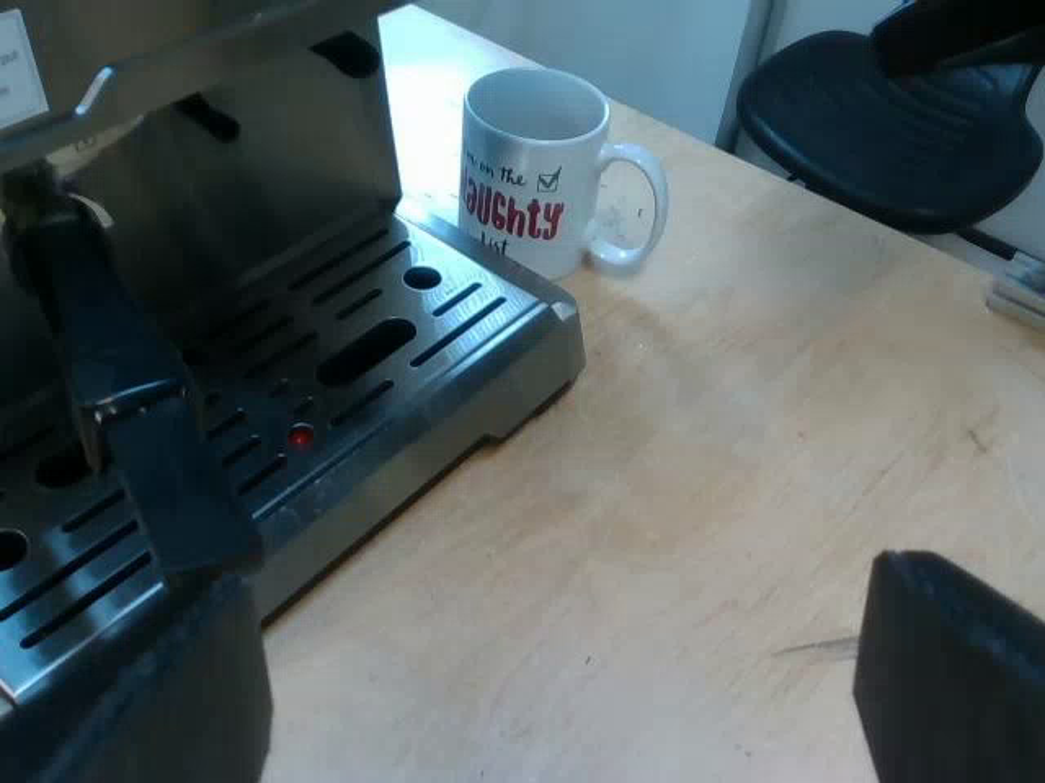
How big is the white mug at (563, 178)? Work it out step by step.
Real span: about 11.4 cm
Edge pixels: (563, 72), (563, 274)
Apparent span = 274 - 72 = 202 px
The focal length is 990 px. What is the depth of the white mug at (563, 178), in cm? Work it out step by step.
Depth = focal length * real span / apparent span = 990 * 11.4 / 202 = 55.9 cm
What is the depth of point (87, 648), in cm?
33.7
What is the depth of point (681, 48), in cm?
135.3
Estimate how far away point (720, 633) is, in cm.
42.8
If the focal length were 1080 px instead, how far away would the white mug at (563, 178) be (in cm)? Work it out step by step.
Depth = focal length * real span / apparent span = 1080 * 11.4 / 202 = 61.0 cm
